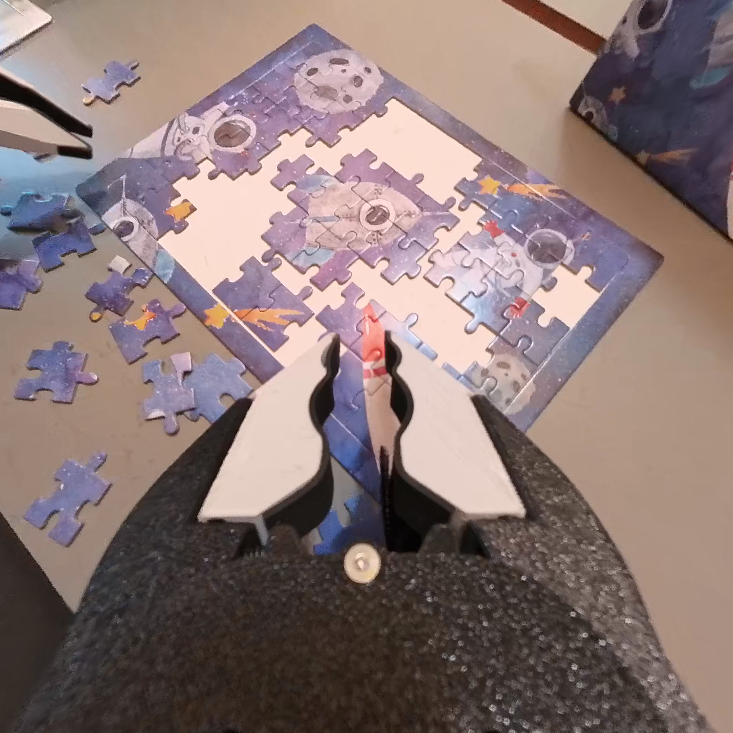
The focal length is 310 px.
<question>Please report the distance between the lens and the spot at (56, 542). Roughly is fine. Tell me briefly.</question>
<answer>6 inches from the camera.</answer>
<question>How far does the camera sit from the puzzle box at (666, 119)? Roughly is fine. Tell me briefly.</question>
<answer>I'd say 7 inches.</answer>
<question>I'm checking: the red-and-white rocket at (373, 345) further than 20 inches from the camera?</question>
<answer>No.</answer>
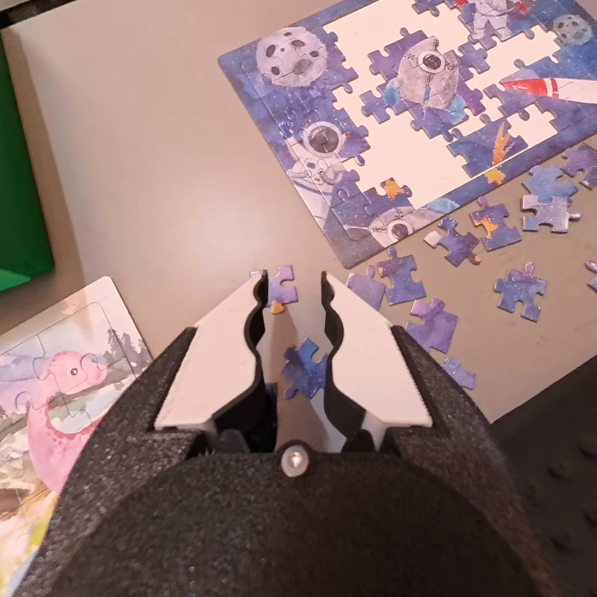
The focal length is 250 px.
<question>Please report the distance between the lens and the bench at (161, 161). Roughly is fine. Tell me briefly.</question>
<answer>8 inches from the camera.</answer>
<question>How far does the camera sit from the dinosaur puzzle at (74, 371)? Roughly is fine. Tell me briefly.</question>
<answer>I'd say 7 inches.</answer>
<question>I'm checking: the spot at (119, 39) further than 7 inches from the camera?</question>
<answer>Yes.</answer>
